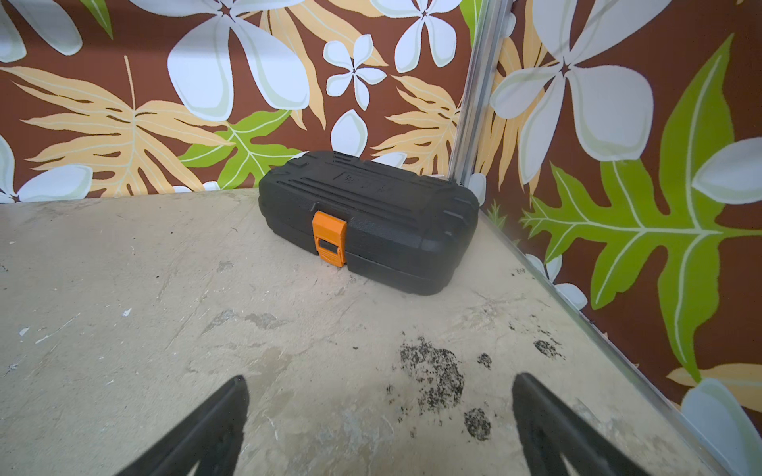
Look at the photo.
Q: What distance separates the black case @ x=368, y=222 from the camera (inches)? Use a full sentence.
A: The camera sees the black case @ x=368, y=222 at a depth of 10.0 inches.
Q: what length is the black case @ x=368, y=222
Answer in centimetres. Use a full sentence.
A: Taking its longest dimension, the black case @ x=368, y=222 measures about 23.7 centimetres.
